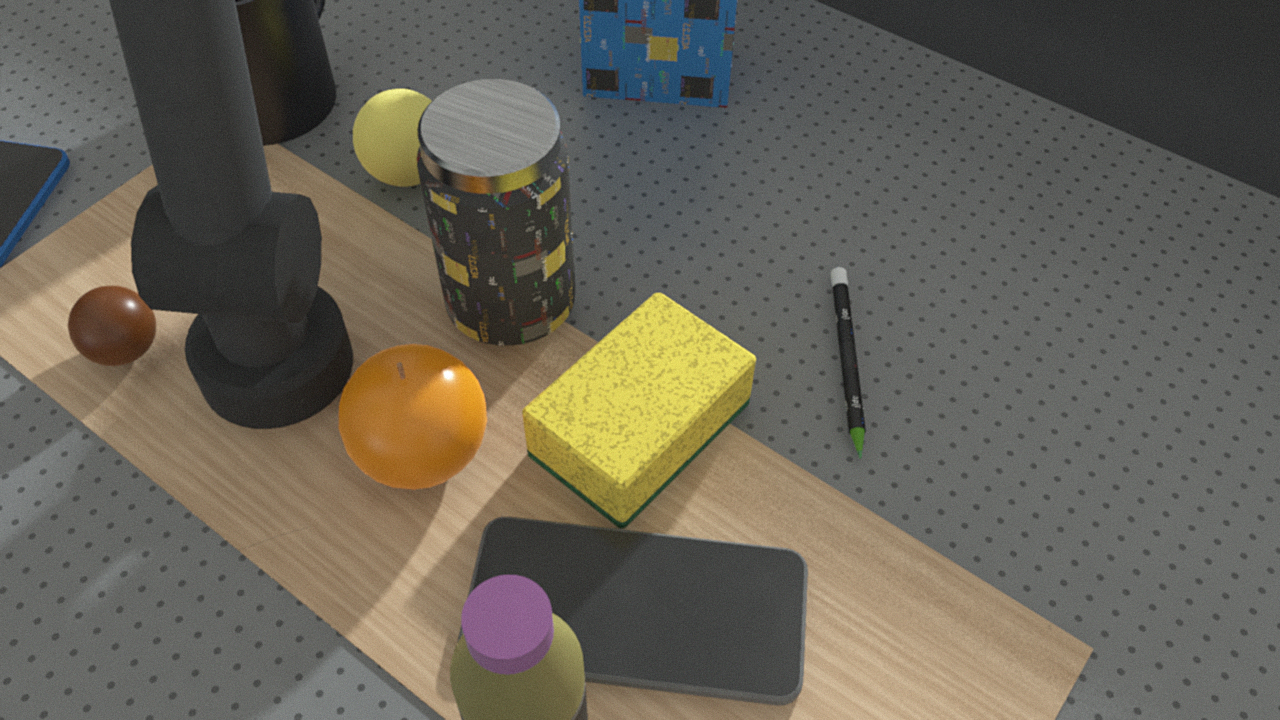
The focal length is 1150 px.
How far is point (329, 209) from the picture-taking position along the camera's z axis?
2.271ft

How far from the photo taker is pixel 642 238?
68.3 centimetres

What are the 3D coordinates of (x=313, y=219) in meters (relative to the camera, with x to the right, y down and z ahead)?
(-0.157, -0.068, 0.557)

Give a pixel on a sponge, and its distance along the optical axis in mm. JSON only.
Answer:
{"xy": [638, 408], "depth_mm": 558}

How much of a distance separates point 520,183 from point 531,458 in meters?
0.141

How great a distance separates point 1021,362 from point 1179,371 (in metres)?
0.085

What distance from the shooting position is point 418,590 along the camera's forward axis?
545 millimetres

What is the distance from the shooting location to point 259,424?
0.590 metres

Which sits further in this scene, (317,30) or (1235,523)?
(317,30)

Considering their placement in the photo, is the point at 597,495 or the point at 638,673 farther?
the point at 597,495

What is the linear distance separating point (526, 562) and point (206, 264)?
0.199m

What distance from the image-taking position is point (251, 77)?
0.682 metres

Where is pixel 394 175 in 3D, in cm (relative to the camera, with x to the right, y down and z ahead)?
(-14.4, -10.8, 67.6)

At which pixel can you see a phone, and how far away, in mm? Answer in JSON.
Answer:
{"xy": [664, 605], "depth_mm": 532}

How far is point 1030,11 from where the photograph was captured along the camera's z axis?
0.828 meters

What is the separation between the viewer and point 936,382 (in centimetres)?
62.2

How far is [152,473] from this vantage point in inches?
22.90

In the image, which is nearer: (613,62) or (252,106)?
(252,106)

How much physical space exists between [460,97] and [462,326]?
128 mm
